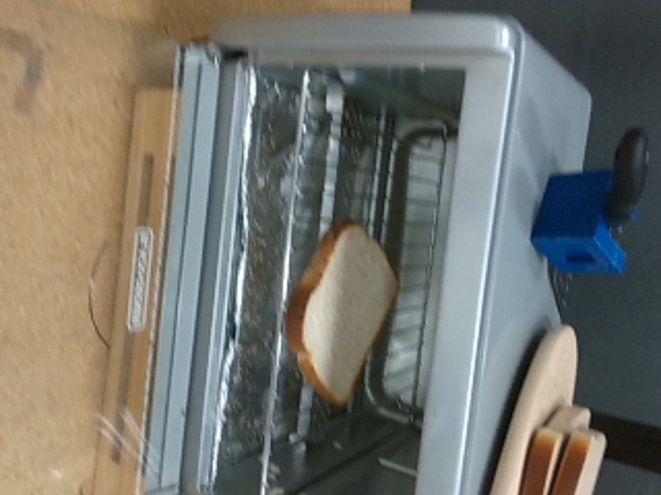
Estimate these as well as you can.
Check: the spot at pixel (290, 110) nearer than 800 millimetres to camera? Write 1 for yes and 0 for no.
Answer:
1
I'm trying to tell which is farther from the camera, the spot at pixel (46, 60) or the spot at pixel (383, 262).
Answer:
The spot at pixel (383, 262) is the more distant one.
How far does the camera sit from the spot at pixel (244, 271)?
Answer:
Roughly 408 millimetres from the viewpoint.
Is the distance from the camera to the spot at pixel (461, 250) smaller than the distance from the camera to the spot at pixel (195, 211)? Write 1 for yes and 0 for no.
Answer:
1
